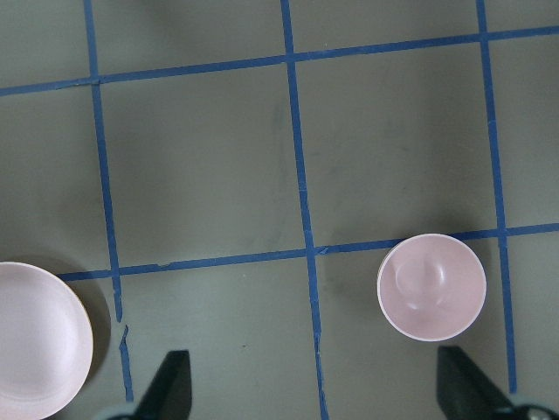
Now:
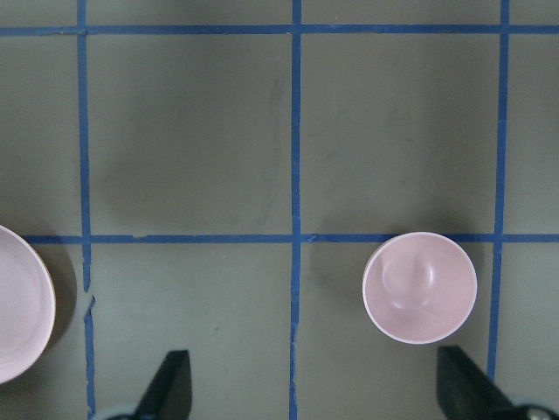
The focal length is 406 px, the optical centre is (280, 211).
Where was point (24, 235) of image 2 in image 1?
[59, 274]
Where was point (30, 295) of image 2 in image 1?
[67, 330]
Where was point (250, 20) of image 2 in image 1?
[247, 55]
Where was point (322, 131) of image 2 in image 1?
[324, 149]
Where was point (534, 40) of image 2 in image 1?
[513, 44]
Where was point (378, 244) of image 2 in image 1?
[388, 249]
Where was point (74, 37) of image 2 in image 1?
[89, 87]
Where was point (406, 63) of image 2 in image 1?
[395, 78]
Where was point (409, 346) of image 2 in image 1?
[429, 344]
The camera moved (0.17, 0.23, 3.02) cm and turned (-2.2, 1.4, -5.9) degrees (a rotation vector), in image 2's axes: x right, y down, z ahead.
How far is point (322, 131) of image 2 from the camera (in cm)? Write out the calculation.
Match in image 1: (324, 149)
Lens distortion: small
With the camera's turn undone = (324, 149) rotated by (2.2, -1.4, 5.9) degrees = (321, 138)
Disparity in y = 138 - 131 = 7 px, too small to triangulate
Estimated depth: about 46.0 cm
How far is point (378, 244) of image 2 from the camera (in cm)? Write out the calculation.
Match in image 1: (388, 249)
Lens distortion: small
With the camera's turn undone = (388, 249) rotated by (2.2, -1.4, 5.9) degrees = (373, 243)
Disparity in x = 373 - 378 = -5 px, too small to triangulate
Estimated depth: about 47.1 cm
